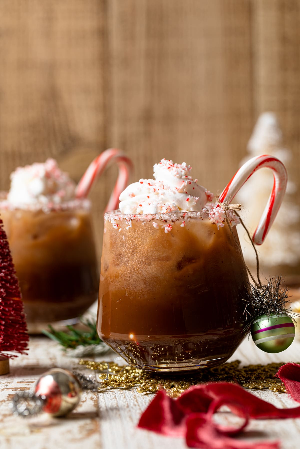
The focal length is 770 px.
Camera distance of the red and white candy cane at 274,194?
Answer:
49.6 centimetres
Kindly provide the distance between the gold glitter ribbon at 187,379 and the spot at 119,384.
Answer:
4.1 centimetres
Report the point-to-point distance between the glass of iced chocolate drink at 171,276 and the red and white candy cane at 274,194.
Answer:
9.7 centimetres
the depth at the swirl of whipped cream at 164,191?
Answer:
45.9 centimetres
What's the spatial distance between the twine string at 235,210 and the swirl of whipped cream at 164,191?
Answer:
4.7 centimetres
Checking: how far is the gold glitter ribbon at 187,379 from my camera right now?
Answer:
46.9 centimetres
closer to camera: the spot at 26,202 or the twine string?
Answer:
the twine string
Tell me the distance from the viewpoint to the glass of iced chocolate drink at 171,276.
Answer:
44.6 centimetres
